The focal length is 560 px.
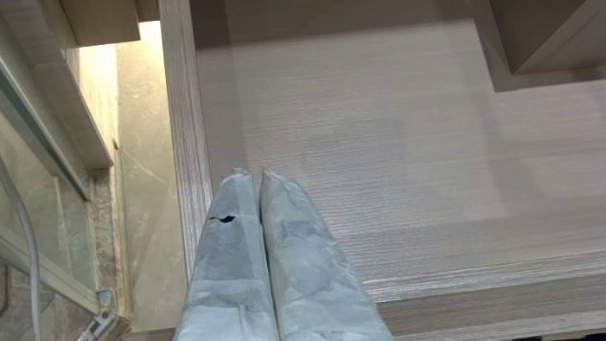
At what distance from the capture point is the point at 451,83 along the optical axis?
0.413 meters

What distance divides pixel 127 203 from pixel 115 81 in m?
0.146

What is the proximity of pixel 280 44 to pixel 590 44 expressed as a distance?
200mm

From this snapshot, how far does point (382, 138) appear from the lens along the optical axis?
0.389 meters

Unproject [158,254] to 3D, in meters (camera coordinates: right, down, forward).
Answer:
(-0.152, 0.087, 0.566)

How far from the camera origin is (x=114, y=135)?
0.577 m

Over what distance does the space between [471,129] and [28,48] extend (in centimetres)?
30.4

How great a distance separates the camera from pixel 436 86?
41.0cm

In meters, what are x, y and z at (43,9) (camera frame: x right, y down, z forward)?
(-0.164, -0.102, 0.338)

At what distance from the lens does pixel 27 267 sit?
1.007 ft

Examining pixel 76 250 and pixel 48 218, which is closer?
pixel 48 218

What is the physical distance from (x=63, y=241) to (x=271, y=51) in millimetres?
223

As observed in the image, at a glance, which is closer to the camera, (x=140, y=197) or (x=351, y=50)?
(x=351, y=50)

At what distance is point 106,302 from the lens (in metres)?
0.495

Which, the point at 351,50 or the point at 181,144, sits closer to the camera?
the point at 181,144

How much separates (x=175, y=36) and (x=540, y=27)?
0.800ft

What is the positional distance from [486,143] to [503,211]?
48 mm

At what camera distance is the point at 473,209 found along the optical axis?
1.248 feet

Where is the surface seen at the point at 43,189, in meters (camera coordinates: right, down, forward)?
(-0.197, 0.013, 0.399)

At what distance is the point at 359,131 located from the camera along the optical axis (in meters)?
0.388

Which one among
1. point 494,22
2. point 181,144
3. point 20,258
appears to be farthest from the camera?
point 494,22

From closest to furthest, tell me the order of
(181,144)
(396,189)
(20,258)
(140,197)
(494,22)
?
(181,144) < (20,258) < (396,189) < (494,22) < (140,197)

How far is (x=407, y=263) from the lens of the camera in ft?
1.180
